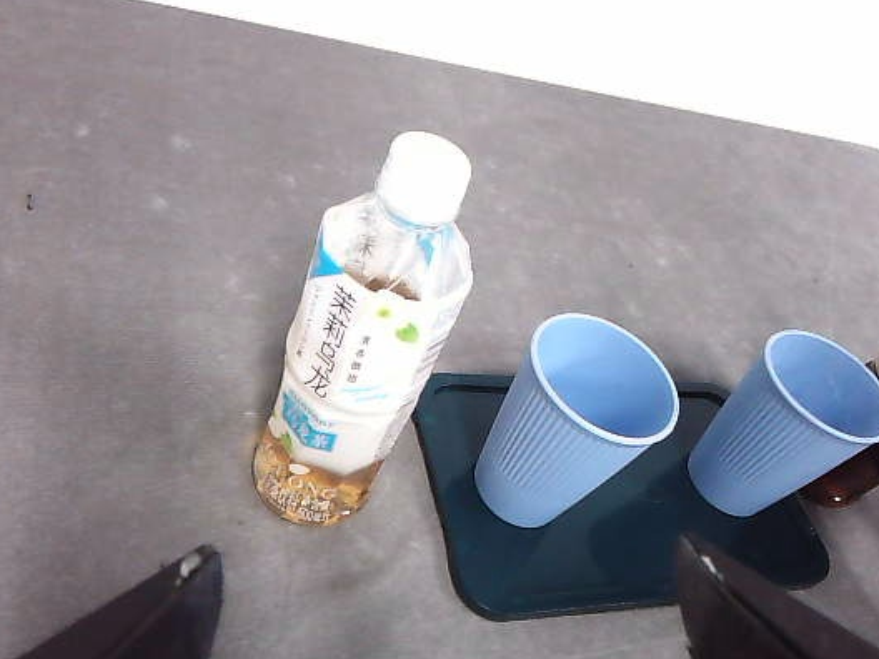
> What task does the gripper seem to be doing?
Reaching toward items on a table
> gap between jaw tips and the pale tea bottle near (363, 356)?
The gap is 17.8 cm.
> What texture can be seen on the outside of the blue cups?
They have a band of fine vertical ridges on their sides.
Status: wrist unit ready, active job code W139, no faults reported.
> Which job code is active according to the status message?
W139
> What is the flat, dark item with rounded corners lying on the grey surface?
It is a dark tray.
